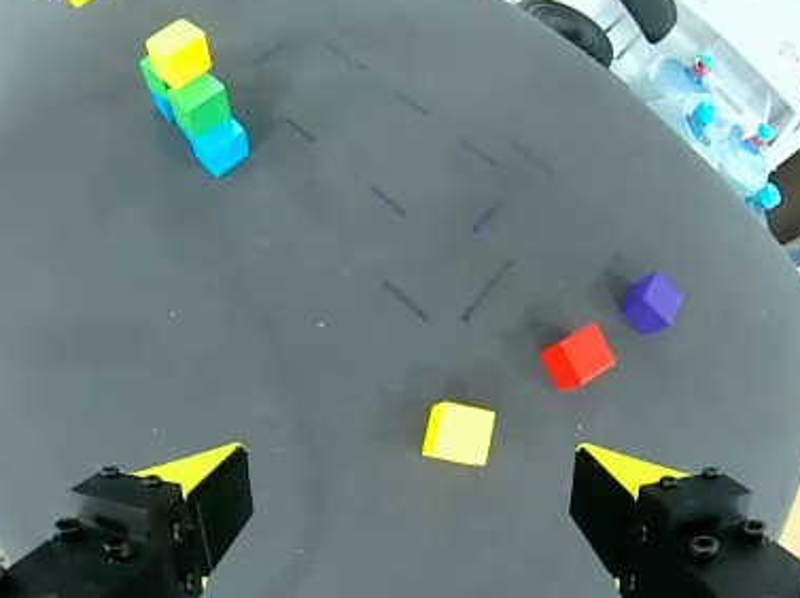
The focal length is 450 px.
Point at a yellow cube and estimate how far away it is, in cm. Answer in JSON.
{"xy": [459, 435], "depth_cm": 23.1}
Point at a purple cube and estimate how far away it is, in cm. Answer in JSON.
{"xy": [652, 304], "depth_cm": 28.2}
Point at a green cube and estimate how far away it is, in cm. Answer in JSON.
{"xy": [198, 102], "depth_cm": 23.4}
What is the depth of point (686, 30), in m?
1.21
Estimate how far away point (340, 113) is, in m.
0.32
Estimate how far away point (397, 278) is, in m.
0.29
